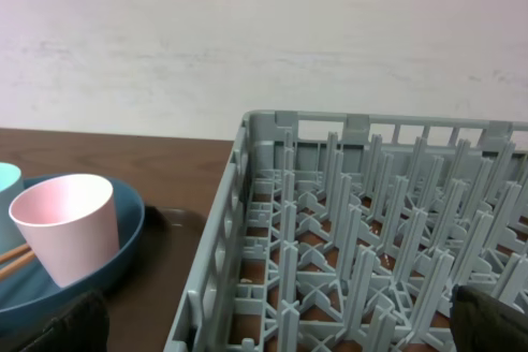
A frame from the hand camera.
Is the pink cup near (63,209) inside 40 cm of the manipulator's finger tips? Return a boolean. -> True
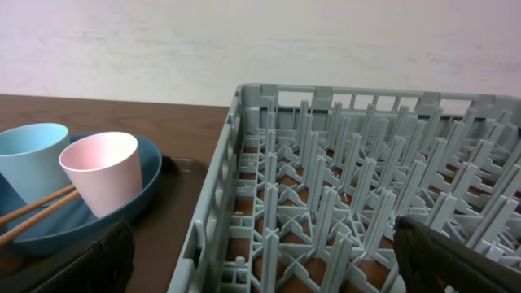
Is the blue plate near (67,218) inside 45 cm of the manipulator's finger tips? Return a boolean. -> True
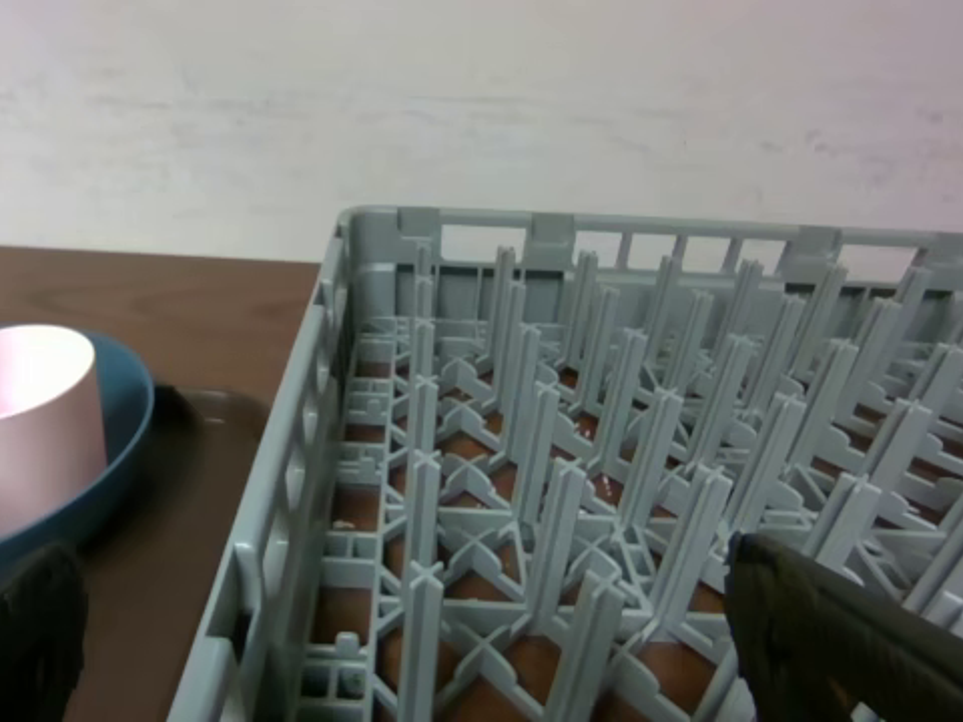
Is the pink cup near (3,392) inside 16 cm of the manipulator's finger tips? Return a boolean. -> False
